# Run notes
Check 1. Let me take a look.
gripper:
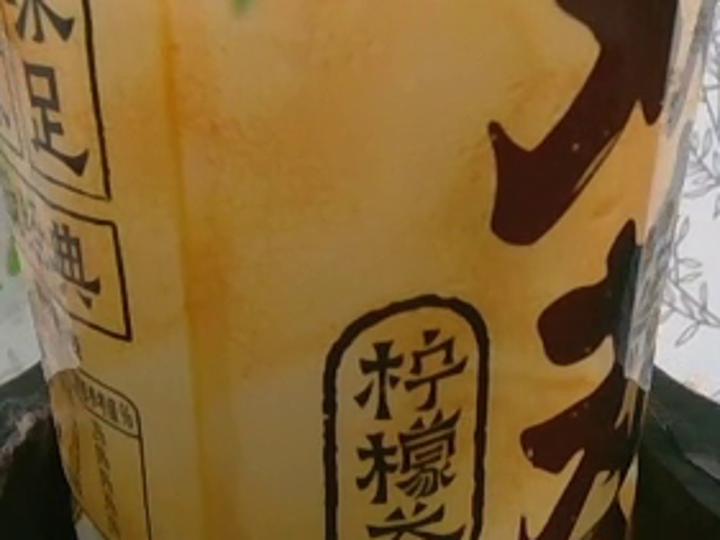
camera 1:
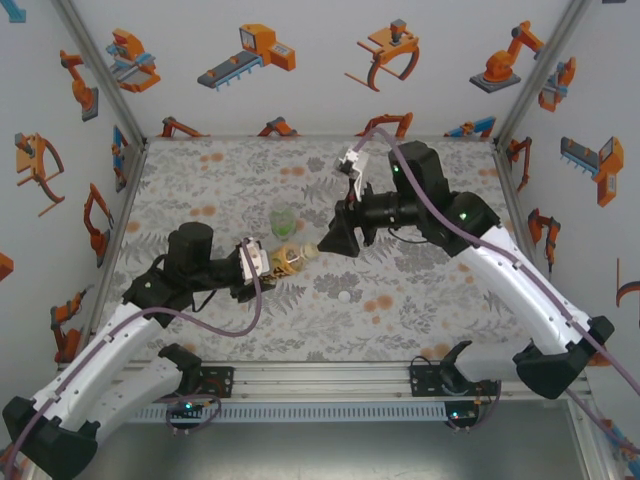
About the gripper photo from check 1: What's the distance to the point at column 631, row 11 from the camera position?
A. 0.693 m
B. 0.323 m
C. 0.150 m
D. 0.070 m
D
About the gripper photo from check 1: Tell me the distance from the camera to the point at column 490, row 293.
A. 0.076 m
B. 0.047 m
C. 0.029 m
A
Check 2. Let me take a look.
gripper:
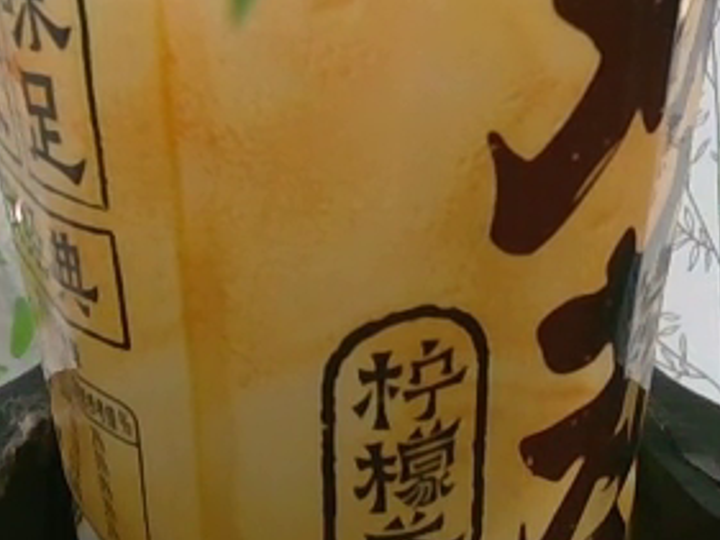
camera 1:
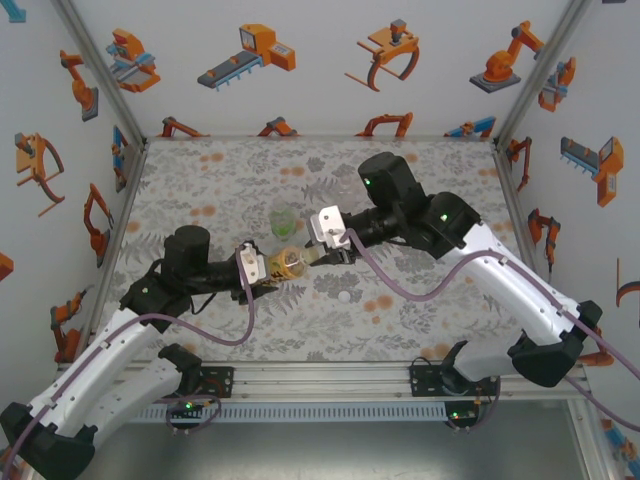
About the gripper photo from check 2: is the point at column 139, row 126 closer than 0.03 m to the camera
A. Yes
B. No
B
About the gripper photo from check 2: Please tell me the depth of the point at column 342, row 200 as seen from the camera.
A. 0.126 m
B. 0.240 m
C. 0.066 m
C
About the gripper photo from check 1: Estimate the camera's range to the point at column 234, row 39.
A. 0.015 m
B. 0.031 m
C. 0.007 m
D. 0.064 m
D
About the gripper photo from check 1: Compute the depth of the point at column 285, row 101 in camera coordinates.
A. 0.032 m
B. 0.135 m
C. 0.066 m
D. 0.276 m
C
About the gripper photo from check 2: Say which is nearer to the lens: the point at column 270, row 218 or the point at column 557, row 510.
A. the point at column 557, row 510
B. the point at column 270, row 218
B
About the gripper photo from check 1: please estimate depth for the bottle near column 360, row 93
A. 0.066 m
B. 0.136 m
A
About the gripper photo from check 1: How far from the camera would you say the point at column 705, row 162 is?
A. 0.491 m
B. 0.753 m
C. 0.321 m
C
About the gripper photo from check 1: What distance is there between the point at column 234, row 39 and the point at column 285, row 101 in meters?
0.005 m
